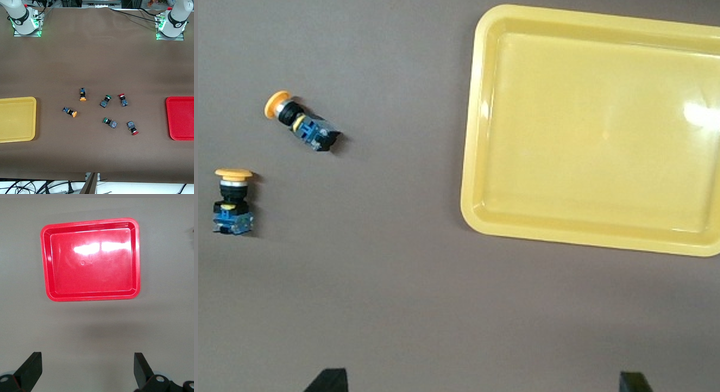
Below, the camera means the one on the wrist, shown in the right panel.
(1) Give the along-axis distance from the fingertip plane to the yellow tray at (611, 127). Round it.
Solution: Approx. 16 inches.
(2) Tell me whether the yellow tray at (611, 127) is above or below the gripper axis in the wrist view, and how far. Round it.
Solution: Up 5 inches.
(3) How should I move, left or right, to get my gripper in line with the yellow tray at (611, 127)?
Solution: Right.
